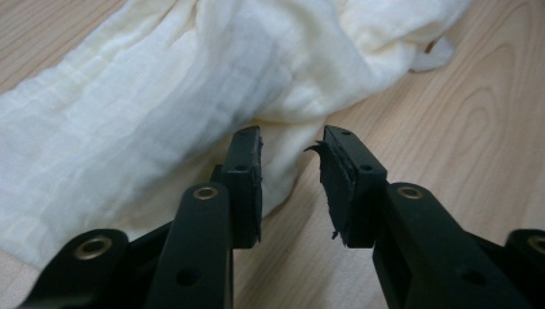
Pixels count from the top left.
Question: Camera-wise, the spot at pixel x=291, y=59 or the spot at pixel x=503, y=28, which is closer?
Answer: spot at pixel x=291, y=59

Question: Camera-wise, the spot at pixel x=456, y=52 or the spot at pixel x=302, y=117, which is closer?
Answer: spot at pixel x=302, y=117

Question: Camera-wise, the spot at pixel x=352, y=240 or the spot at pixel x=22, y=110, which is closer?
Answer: spot at pixel x=352, y=240

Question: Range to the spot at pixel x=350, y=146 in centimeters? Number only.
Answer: 8.4

